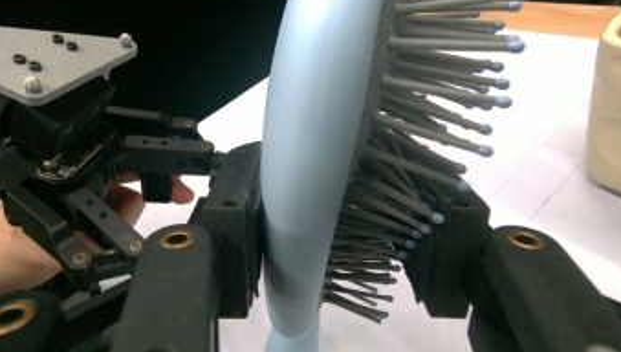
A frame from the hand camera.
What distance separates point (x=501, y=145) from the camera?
32.5 centimeters.

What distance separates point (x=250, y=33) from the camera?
123.2 centimeters.

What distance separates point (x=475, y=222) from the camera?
8.0 centimeters.

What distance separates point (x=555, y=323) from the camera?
5.6 centimeters.

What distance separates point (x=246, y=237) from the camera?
7.9 centimeters.

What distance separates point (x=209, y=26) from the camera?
112.9 centimeters.

